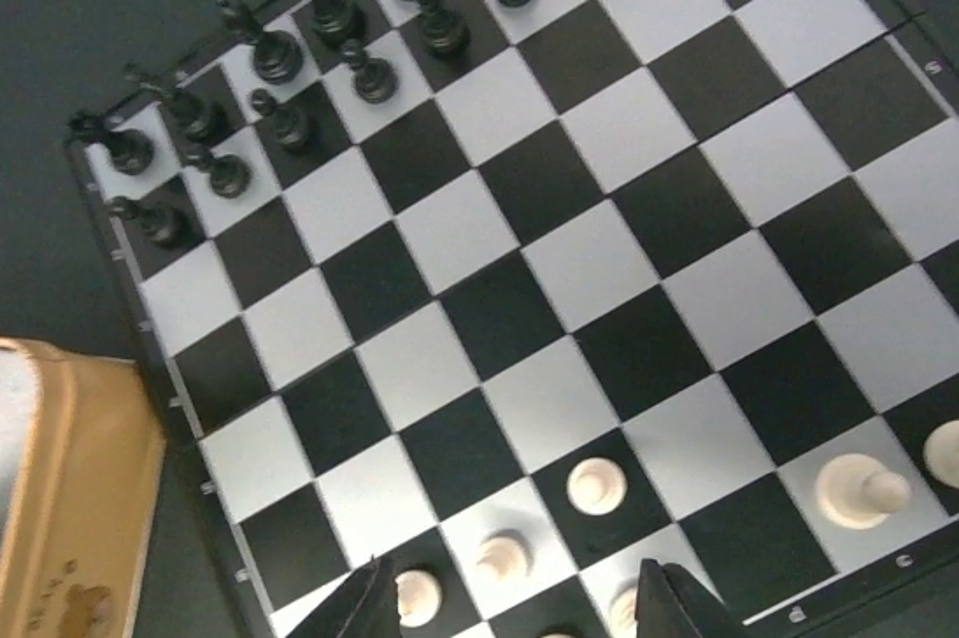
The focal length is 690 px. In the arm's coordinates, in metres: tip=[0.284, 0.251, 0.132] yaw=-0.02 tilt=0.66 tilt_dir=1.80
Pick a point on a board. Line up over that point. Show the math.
Board: at (702, 230)
Where the gripper would land: (587, 544)
Offset right in the picture: about 0.037 m
Offset up in the picture: about 0.092 m
Picture right, in the arm's axes = (cos(yaw), sin(yaw)) = (cos(-0.02), sin(-0.02)) = (1.000, -0.020)
Picture up, in the arm's axes = (-sin(yaw), cos(yaw)) = (0.020, 1.000)
Move = offset right * picture right + offset up * picture up = 0.037 * (1.000, -0.020) + 0.092 * (0.020, 1.000) = (0.039, 0.091) m
New position = tip + move = (0.284, 0.251) + (0.039, 0.091) = (0.323, 0.342) m
Length of the move = sqrt(0.039^2 + 0.091^2) = 0.099 m
Lined up to begin with (within 0.02 m)? 0.099 >= 0.02, so no
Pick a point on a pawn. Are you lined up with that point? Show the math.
Pawn: at (374, 76)
Where the gripper would land: (587, 544)
Offset right in the picture: about -0.066 m
Offset up in the picture: about 0.153 m
Picture right, in the arm's axes = (cos(yaw), sin(yaw)) = (cos(-0.02), sin(-0.02)) = (1.000, -0.020)
Picture up, in the arm's axes = (-sin(yaw), cos(yaw)) = (0.020, 1.000)
Move = offset right * picture right + offset up * picture up = -0.066 * (1.000, -0.020) + 0.153 * (0.020, 1.000) = (-0.063, 0.154) m
New position = tip + move = (0.284, 0.251) + (-0.063, 0.154) = (0.221, 0.405) m
Length of the move = sqrt((-0.063)^2 + 0.154^2) = 0.166 m
Lined up (within 0.02 m)? 0.166 >= 0.02, so no
